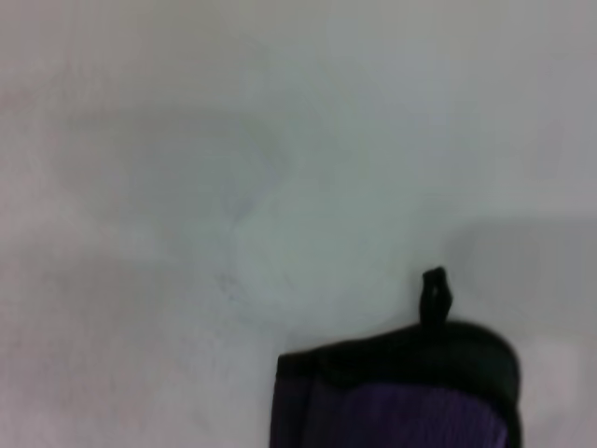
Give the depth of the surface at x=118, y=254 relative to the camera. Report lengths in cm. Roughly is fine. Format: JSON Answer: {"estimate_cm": 24}
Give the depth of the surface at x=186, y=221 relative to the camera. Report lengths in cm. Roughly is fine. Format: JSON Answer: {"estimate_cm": 25}
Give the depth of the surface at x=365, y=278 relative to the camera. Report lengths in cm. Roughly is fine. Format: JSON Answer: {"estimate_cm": 24}
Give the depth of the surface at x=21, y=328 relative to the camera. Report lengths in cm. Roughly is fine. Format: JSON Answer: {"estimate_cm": 24}
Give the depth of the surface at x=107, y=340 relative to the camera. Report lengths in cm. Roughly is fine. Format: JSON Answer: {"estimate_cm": 24}
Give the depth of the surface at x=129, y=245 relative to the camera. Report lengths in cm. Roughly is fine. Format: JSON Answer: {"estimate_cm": 24}
